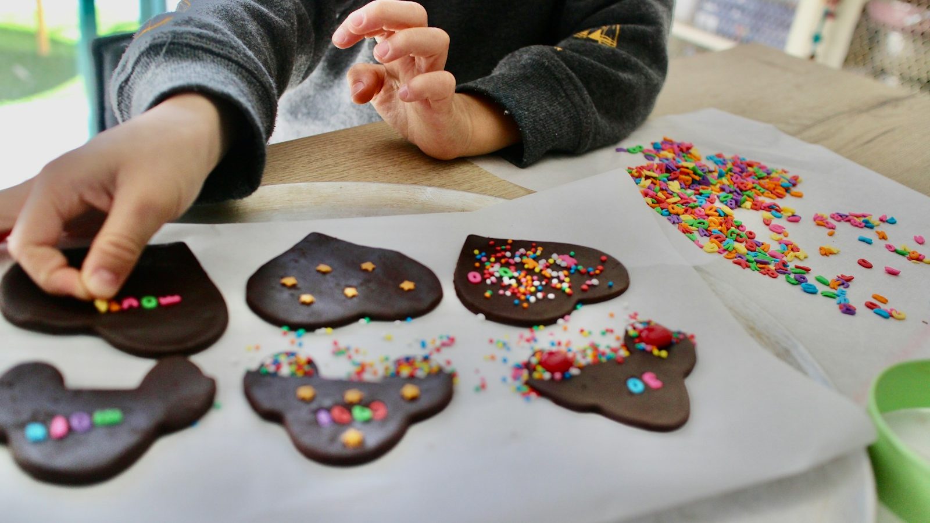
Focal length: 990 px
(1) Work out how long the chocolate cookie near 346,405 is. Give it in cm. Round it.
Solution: 8 cm.
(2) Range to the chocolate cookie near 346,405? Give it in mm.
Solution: 406 mm.
